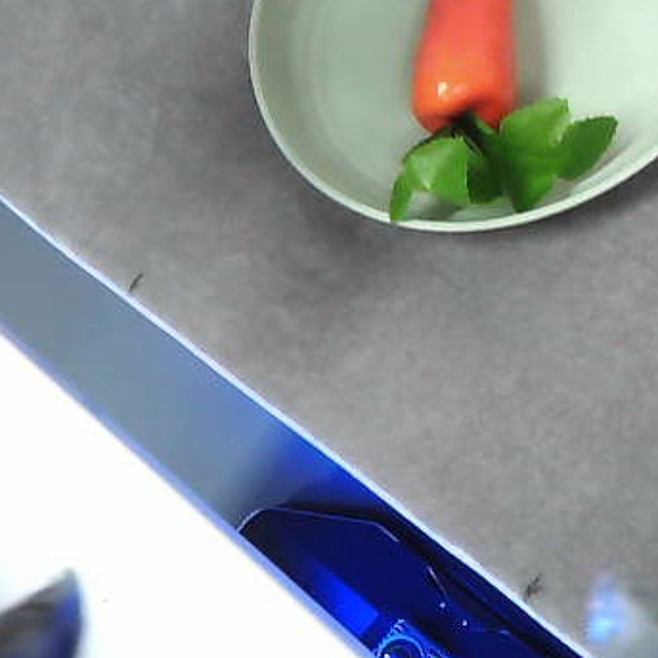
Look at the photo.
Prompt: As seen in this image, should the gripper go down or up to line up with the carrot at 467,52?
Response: Up

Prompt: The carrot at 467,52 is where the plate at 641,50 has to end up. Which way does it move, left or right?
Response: Left

